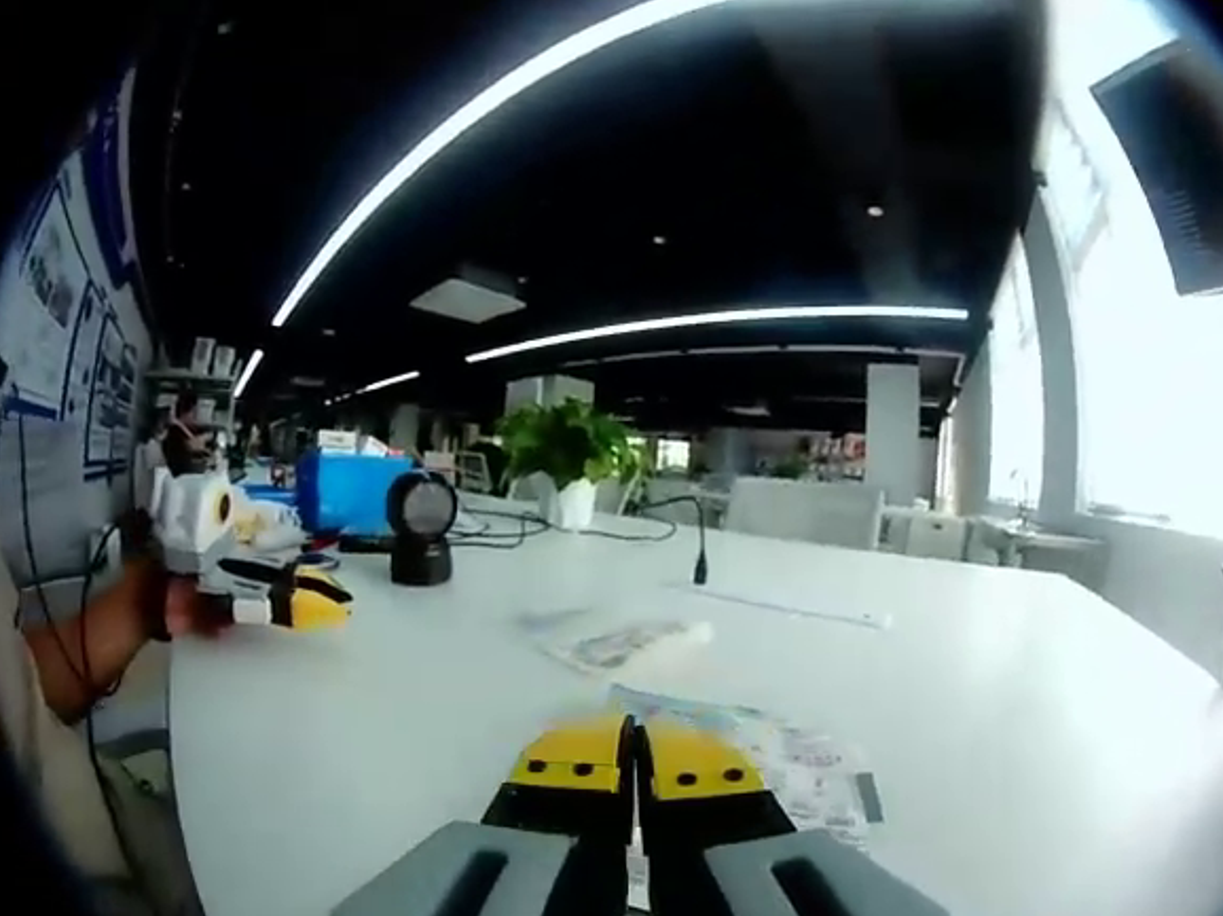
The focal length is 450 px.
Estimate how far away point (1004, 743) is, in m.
0.192
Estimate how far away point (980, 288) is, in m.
2.701
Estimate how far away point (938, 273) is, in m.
2.707
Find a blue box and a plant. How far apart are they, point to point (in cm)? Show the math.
Blue box: at (339, 487), depth ≈ 67.8 cm
Plant: at (570, 441), depth ≈ 99.6 cm
Gap in the image plane ≈ 40.3 cm
Depth gap = 99.6 - 67.8 = 31.8 cm
Total distance = sqrt(gap in the image plane^2 + depth gap^2) = sqrt(40.3^2 + 31.8^2) = 51.3 cm
